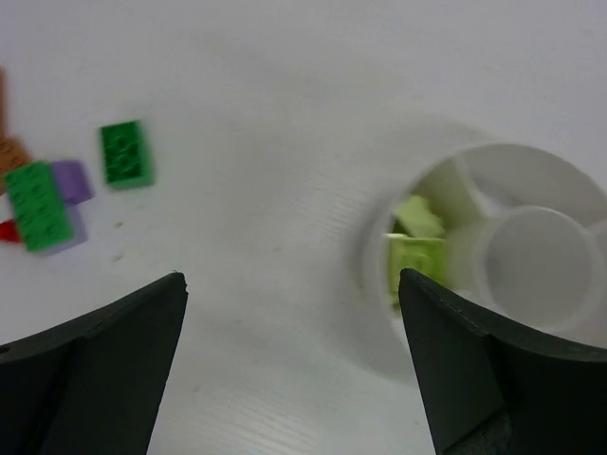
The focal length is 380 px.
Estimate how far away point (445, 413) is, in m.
0.100
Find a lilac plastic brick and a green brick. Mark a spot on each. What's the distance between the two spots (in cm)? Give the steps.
Lilac plastic brick: at (68, 171), depth ≈ 29.1 cm
Green brick: at (127, 161), depth ≈ 28.9 cm
Difference across the image ≈ 4.8 cm
Depth difference = 29.1 - 28.9 = 0.2 cm
Straight-line distance = sqrt(difference across the image^2 + depth difference^2) = sqrt(4.8^2 + 0.2^2) = 4.8 cm
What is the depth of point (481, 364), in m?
0.079
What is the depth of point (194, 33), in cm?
32.0
